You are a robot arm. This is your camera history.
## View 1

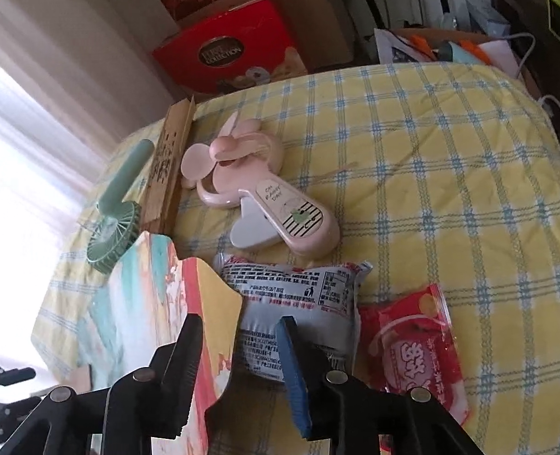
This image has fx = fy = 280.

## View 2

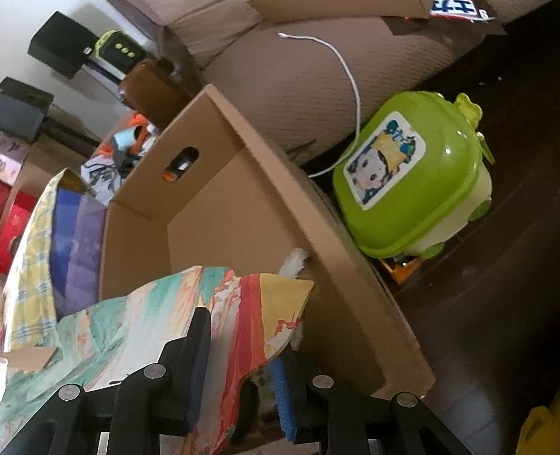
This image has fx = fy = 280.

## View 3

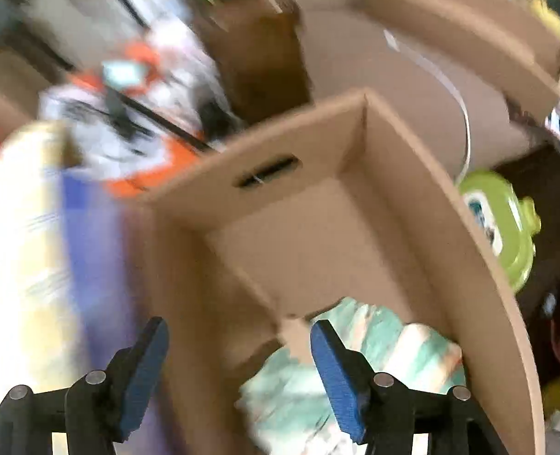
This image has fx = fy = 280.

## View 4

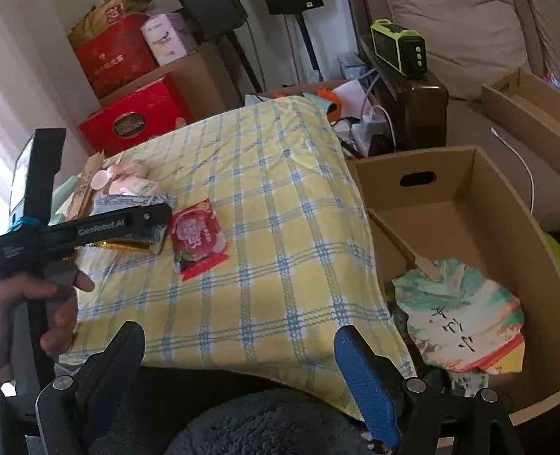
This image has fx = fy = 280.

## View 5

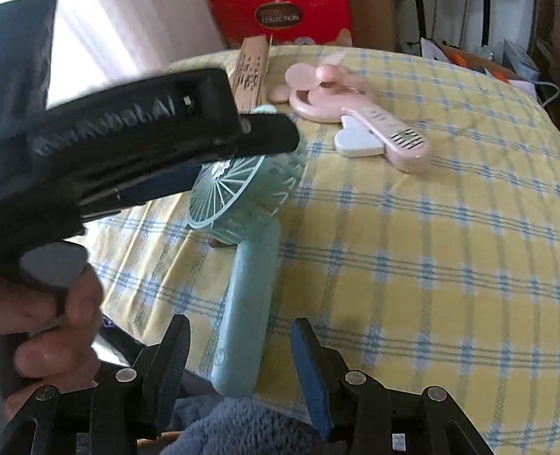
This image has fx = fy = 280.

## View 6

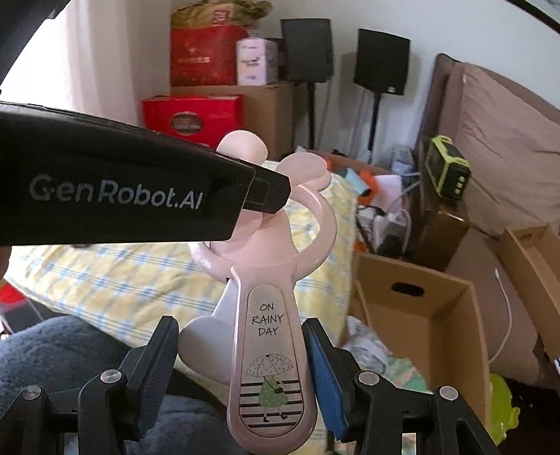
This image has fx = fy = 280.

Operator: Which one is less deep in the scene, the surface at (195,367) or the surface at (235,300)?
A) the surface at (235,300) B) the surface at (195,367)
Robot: B
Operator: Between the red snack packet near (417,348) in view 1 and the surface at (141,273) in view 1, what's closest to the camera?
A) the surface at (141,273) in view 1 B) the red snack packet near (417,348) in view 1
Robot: B
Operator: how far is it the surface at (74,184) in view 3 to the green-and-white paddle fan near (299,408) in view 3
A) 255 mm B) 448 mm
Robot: A
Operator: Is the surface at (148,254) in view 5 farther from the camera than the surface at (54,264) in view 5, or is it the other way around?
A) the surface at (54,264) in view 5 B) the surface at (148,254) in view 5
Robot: B
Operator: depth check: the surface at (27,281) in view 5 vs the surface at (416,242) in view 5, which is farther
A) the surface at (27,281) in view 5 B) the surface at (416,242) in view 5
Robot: B
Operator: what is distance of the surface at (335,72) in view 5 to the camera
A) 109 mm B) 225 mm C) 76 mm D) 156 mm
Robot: B
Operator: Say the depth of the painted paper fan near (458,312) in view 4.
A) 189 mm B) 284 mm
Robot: B
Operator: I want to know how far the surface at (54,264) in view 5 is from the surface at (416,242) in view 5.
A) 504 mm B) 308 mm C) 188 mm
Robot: C
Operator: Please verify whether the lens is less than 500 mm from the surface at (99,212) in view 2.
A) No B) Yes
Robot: B
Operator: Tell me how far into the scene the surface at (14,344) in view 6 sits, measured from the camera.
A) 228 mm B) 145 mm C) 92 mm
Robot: B
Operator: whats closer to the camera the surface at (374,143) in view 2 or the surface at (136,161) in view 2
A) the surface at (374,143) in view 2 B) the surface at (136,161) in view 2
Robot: A
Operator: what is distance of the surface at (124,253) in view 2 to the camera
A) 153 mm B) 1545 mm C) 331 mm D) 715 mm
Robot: C
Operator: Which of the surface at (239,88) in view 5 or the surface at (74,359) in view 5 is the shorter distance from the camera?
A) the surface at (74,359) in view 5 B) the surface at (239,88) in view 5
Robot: A
